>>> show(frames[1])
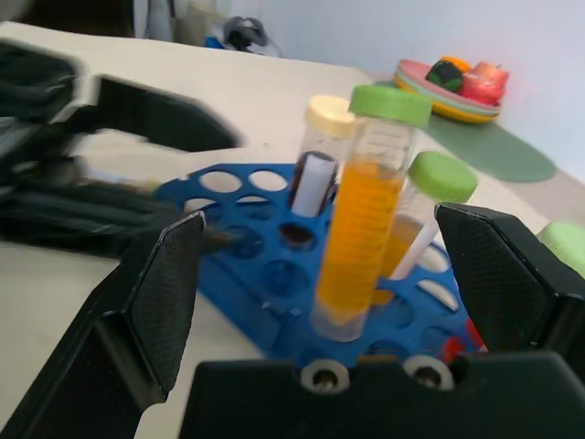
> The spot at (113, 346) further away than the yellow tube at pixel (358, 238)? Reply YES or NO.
NO
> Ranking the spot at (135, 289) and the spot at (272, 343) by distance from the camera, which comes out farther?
spot at (272, 343)
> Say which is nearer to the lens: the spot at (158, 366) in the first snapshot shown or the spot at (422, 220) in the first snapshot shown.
spot at (158, 366) in the first snapshot shown
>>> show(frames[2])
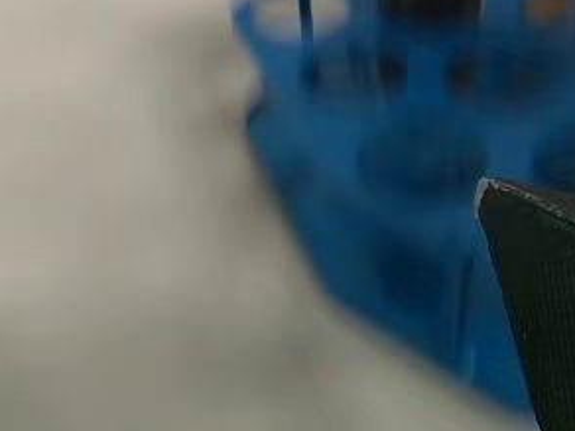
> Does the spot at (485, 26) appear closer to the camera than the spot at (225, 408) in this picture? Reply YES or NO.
NO
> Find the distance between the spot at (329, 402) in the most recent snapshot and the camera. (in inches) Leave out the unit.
7.2
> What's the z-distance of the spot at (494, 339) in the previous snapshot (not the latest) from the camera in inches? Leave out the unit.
3.0
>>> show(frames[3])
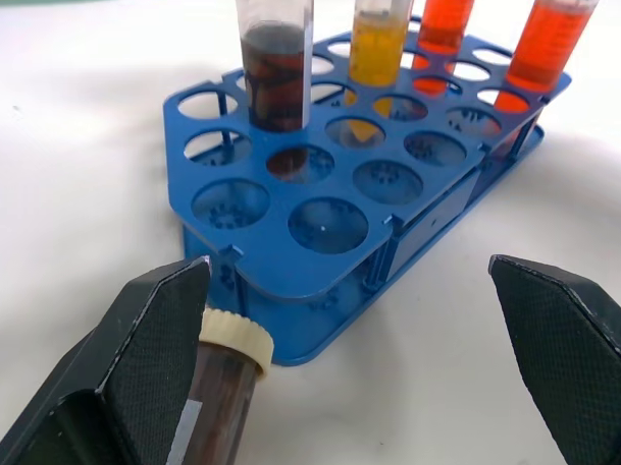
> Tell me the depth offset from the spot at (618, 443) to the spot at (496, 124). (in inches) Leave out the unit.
5.6
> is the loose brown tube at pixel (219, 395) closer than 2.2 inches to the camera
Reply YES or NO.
NO
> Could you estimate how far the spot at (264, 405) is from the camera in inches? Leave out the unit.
5.5
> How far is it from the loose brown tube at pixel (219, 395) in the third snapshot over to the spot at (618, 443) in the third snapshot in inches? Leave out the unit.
3.5
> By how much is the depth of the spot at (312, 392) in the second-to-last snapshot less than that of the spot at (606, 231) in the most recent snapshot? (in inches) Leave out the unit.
1.2
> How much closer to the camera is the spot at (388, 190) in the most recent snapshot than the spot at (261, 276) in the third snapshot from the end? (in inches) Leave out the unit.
1.2
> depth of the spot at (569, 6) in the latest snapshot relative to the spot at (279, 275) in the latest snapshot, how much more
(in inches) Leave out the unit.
2.9
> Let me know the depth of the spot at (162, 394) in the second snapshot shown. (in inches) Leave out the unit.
7.2
